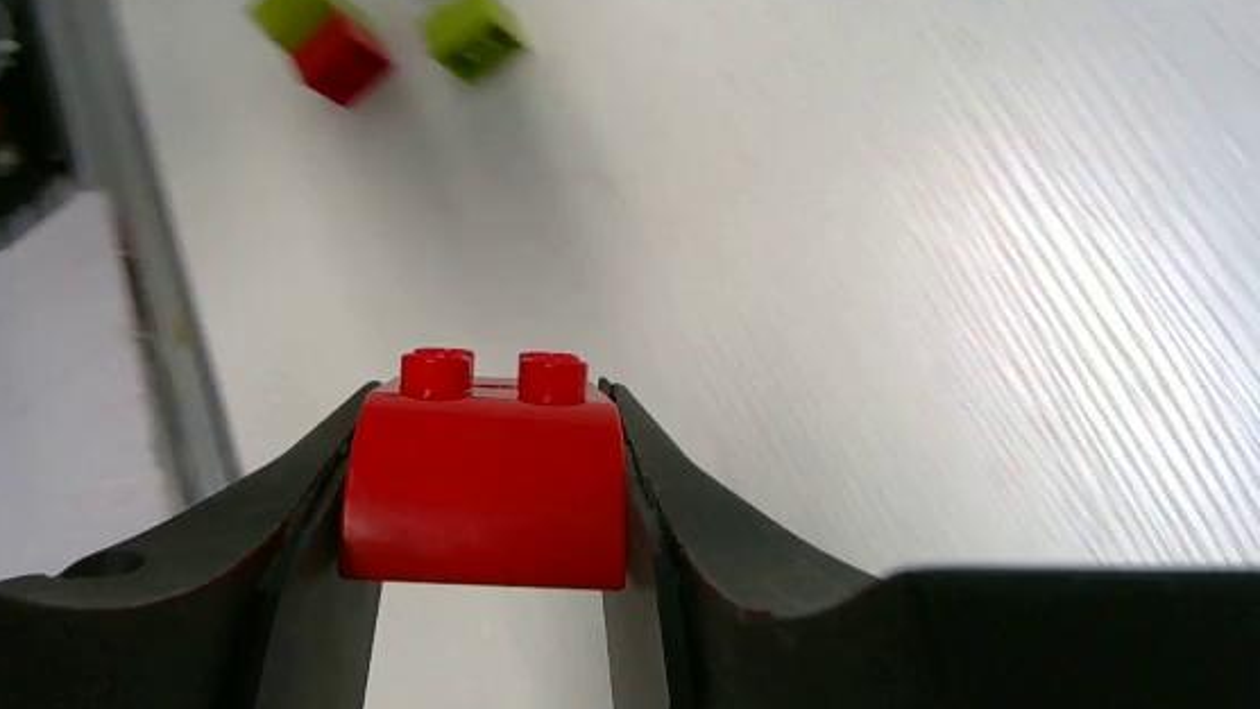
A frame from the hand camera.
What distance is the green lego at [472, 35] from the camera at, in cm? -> 35.0
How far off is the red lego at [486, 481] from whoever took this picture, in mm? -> 100
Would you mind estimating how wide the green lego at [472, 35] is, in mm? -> 35
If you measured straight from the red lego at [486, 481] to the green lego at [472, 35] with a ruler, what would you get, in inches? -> 11.0
